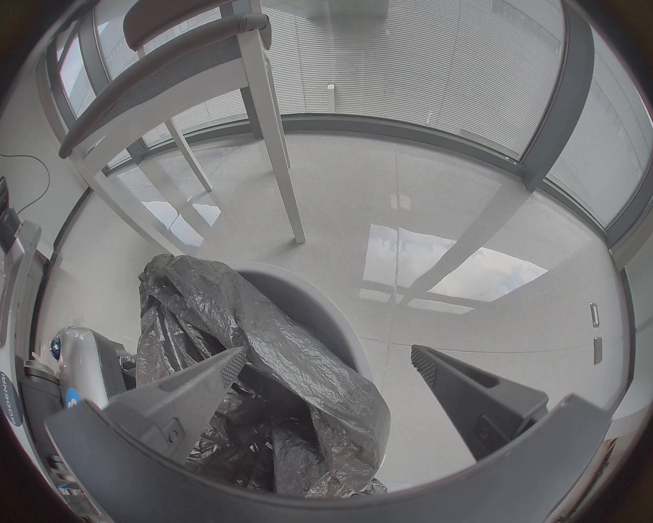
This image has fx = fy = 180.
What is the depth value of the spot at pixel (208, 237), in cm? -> About 49.1 centimeters from the camera.
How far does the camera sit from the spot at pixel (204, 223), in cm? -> I'd estimate 52.3 centimeters.
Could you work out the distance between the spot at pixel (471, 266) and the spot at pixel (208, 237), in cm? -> It comes to 77.2 centimeters.
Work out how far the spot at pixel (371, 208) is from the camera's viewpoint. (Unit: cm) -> About 49.8 centimeters from the camera.
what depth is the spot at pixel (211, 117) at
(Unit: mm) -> About 805 millimeters.
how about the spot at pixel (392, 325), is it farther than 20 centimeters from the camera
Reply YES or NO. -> YES
